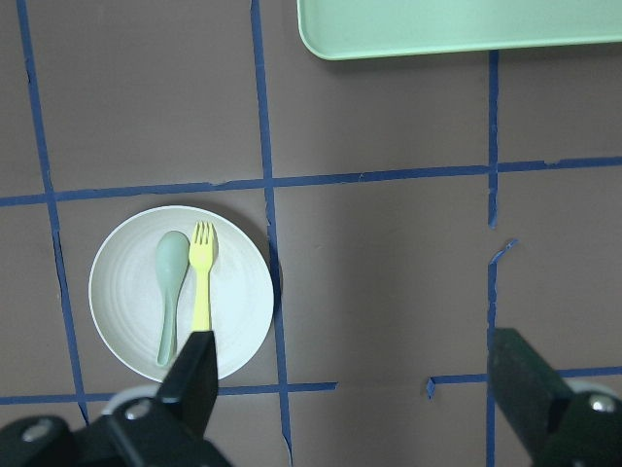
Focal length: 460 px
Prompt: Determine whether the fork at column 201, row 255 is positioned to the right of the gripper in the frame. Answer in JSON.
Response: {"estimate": false}

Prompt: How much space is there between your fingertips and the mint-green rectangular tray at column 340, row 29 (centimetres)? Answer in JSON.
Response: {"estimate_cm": 37.9}

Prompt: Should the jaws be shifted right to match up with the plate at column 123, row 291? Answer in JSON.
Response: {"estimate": false}

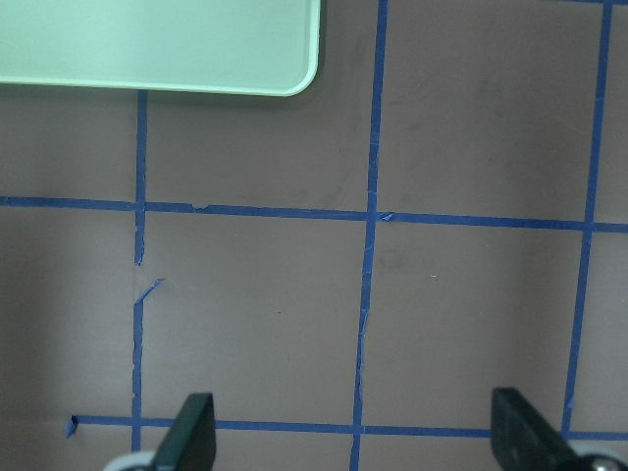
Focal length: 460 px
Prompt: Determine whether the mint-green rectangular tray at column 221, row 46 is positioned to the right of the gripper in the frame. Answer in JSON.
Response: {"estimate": false}

